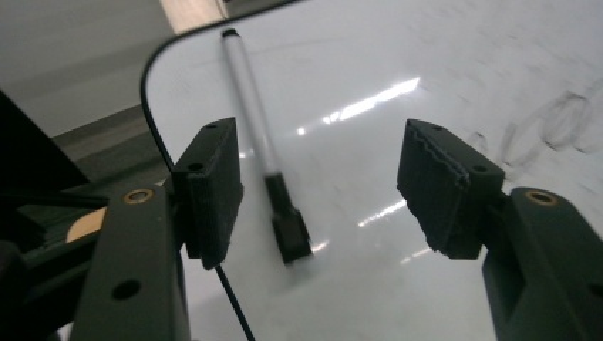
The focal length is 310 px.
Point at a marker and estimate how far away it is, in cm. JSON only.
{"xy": [287, 223], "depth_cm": 15.9}
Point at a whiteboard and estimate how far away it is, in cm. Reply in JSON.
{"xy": [484, 67], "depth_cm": 18.9}
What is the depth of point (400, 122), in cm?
17.7
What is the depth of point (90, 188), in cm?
124.5
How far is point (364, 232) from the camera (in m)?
0.170
